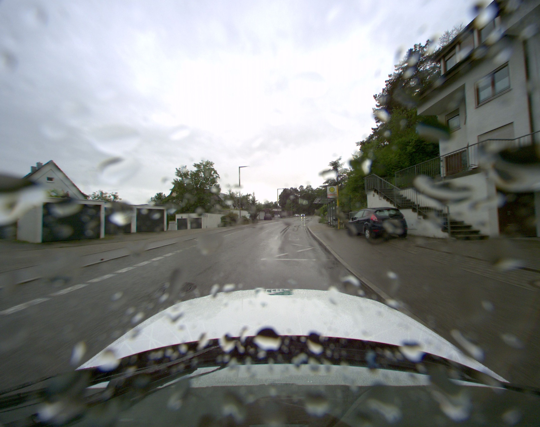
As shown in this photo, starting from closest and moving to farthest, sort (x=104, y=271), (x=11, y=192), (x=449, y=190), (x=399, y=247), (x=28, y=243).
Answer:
(x=104, y=271)
(x=399, y=247)
(x=449, y=190)
(x=28, y=243)
(x=11, y=192)

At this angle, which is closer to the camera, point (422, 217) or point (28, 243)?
point (422, 217)

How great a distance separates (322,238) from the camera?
35.0 ft

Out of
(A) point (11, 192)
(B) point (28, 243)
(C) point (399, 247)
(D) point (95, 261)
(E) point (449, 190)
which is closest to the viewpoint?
(D) point (95, 261)

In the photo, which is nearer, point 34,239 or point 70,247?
point 70,247

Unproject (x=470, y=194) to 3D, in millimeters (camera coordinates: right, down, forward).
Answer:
(7797, -680, 7994)

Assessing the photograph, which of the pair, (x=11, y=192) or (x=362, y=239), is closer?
(x=362, y=239)

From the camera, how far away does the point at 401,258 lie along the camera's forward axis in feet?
19.5

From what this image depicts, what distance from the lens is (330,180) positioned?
55335 mm

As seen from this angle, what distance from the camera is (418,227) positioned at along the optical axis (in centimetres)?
922

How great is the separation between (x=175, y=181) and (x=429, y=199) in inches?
1577

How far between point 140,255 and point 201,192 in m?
30.7

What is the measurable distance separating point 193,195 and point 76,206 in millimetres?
26466

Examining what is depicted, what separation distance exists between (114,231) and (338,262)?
18.4m

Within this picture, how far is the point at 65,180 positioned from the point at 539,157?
4064 cm

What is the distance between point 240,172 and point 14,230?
809 inches

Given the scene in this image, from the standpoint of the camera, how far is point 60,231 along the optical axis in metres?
12.1

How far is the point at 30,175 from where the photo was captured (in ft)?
75.5

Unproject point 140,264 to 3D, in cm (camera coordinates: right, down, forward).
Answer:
(-405, 155, 616)

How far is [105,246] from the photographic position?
30.2 feet

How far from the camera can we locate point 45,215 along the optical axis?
11645 millimetres

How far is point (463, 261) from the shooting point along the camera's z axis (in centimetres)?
510

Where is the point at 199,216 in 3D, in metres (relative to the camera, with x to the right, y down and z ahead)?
(-11.09, 0.69, 30.34)
